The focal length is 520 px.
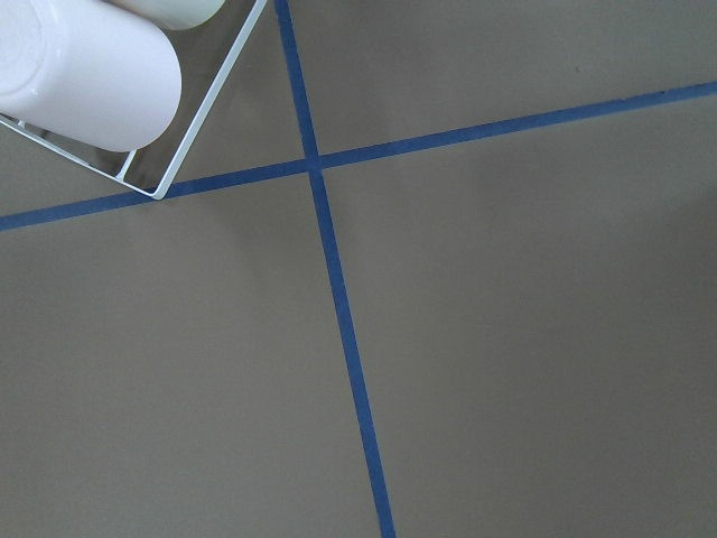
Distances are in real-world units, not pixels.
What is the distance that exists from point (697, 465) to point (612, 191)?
208 mm

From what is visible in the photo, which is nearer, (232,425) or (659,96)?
(232,425)

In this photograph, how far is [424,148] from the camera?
0.379 metres

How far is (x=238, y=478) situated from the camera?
14.25 inches

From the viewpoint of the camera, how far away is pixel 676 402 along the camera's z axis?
377 millimetres

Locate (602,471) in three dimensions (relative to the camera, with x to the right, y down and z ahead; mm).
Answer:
(174, 143, 372)

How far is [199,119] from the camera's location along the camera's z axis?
36.8cm

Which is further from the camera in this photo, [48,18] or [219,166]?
[219,166]

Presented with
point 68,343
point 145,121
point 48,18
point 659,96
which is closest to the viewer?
point 48,18

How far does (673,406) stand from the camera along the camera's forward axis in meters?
0.377

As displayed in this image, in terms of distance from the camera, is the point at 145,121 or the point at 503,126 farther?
the point at 503,126

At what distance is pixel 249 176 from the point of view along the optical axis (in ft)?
1.222

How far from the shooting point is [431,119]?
0.380 m

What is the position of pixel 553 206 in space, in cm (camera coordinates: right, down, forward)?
(14.2, -4.8, 38.0)

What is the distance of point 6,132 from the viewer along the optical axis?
0.367 metres

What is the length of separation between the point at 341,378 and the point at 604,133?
0.863ft

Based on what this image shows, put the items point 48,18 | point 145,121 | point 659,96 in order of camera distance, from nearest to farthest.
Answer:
point 48,18
point 145,121
point 659,96

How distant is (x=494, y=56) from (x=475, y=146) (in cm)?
6.9

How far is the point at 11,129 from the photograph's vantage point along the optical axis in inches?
14.45

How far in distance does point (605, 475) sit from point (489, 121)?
26.9 cm

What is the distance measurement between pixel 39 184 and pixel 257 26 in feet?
0.627

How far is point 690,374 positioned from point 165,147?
41.2 centimetres

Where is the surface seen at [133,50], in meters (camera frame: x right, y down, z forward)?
(-0.108, -0.106, 0.249)
